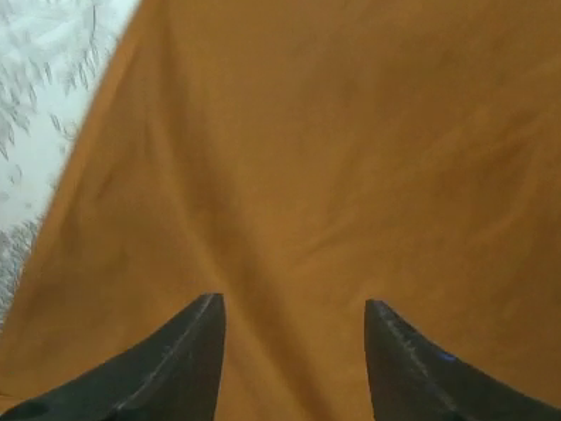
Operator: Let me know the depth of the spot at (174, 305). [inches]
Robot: approx. 10.3 inches
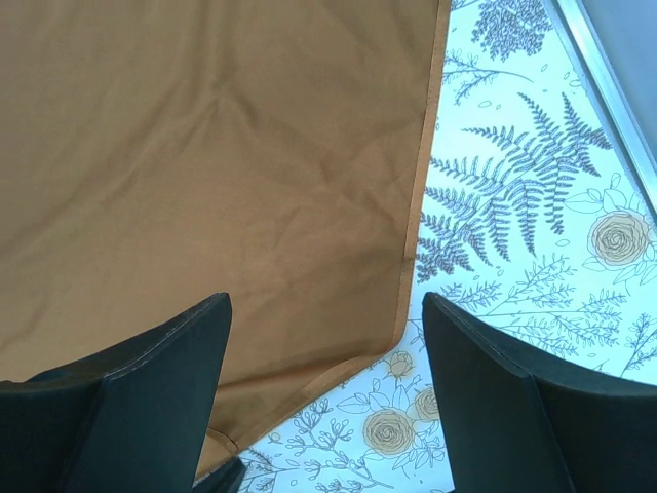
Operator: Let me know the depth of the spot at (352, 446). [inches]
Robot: approx. 12.4 inches
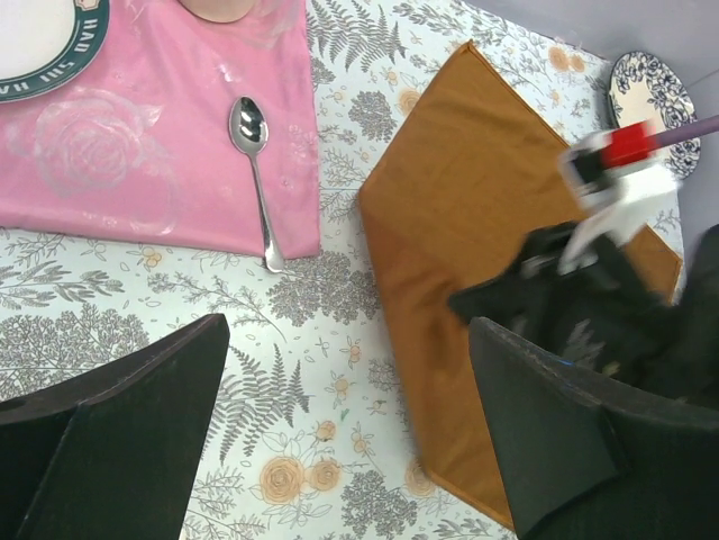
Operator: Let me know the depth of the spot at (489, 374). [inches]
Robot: approx. 5.1 inches
